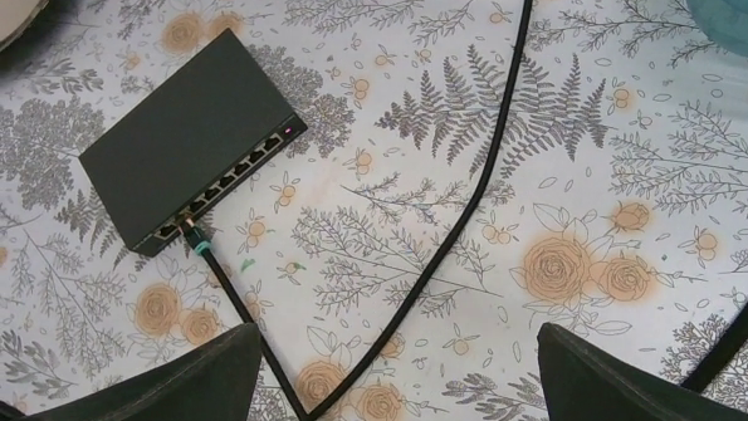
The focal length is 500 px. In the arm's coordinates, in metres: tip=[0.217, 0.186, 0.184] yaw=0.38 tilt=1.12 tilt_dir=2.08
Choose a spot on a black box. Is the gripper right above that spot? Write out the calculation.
Black box: at (216, 120)
Going straight down, the gripper lands at: (468, 364)
Error right in the picture ≈ -0.176 m
Error up in the picture ≈ 0.175 m
Picture right, in the arm's axes = (cos(yaw), sin(yaw)) = (cos(0.38), sin(0.38)) = (0.929, 0.371)
Picture up, in the arm's axes = (-sin(yaw), cos(yaw)) = (-0.371, 0.929)
Move = error right * picture right + error up * picture up = -0.176 * (0.929, 0.371) + 0.175 * (-0.371, 0.929) = (-0.228, 0.097) m
Goal = tip + move = (0.217, 0.186) + (-0.228, 0.097) = (-0.011, 0.283) m
Distance to move = sqrt((-0.228)^2 + 0.097^2) = 0.248 m
Lined up (within 0.02 m)? 0.248 >= 0.02, so no
